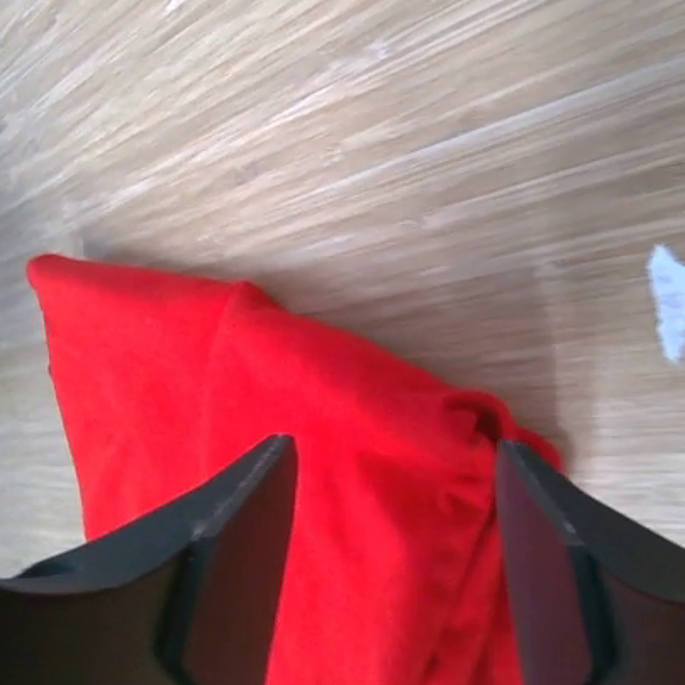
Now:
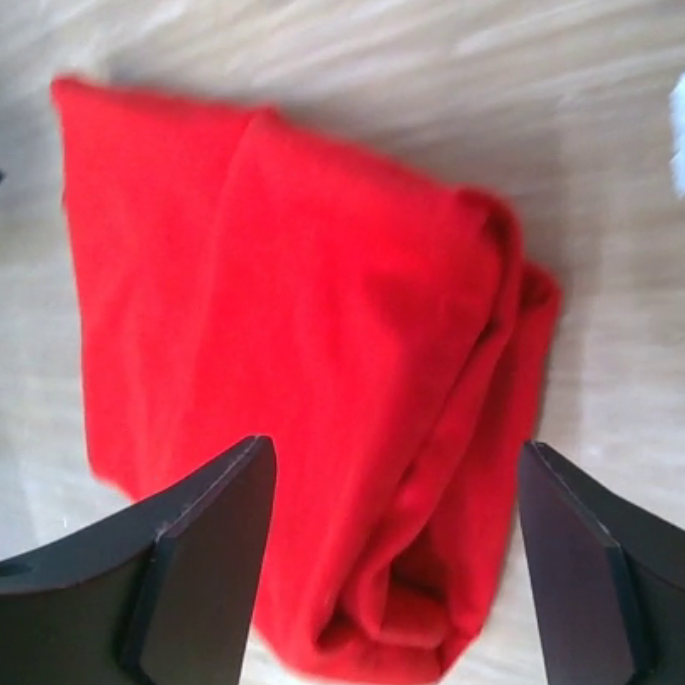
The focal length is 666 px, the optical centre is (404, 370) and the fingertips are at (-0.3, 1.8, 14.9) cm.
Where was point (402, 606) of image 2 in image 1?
out of view
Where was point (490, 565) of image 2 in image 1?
out of view
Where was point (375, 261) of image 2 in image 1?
[369, 448]
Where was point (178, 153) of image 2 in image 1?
[159, 325]
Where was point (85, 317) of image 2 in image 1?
[83, 484]
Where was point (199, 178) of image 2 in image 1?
[182, 351]
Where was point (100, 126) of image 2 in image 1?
[77, 297]
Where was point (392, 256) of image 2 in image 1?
[385, 445]
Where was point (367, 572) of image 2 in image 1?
out of view
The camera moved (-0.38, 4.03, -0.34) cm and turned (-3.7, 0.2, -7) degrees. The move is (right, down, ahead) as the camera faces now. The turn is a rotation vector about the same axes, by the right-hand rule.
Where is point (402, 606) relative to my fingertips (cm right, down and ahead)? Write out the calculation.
Match in image 1: out of view, so can't triangulate
Estimated depth ≈ 23.5 cm
Right of the camera = (x - centre x) * depth / focal length = (402 - 404) * 23.5 / 666 = -0.1 cm
Down from the camera = (y - centre y) * depth / focal length = (606 - 370) * 23.5 / 666 = 8.3 cm
Offset = (right, down, depth) - fingertips = (-0.1, 8.3, 23.5) - (-0.3, 1.8, 14.9) = (0.2, 6.5, 8.6) cm
Between the fingers? no
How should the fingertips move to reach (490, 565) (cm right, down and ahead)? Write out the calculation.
Match in image 1: out of view, so can't triangulate
Estimated depth ≈ 23.2 cm
Right of the camera = (x - centre x) * depth / focal length = (490 - 404) * 23.2 / 666 = 3.0 cm
Down from the camera = (y - centre y) * depth / focal length = (565 - 370) * 23.2 / 666 = 6.8 cm
Offset = (right, down, depth) - fingertips = (3.0, 6.8, 23.2) - (-0.3, 1.8, 14.9) = (3.3, 5.0, 8.3) cm
Between the fingers? no
